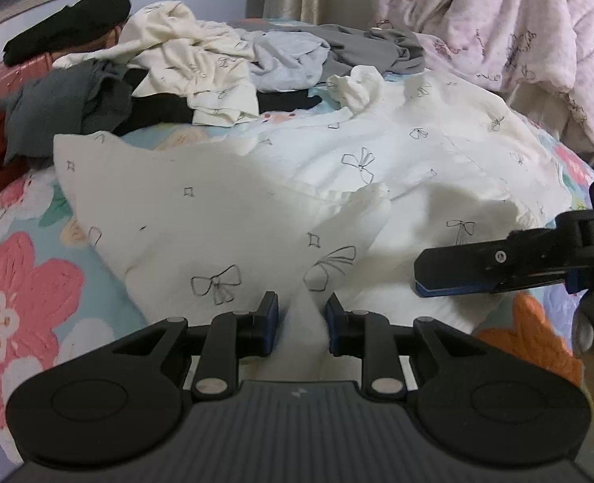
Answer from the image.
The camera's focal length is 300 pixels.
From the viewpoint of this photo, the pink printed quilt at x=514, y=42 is 48.2 cm away.
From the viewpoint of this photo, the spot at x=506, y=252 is 13.9 cm away.
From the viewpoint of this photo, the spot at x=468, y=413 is 4.8 cm away.
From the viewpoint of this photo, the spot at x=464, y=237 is 21.2 cm away.
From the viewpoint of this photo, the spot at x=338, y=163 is 25.4 cm away.
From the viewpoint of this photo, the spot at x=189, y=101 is 29.1 cm away.
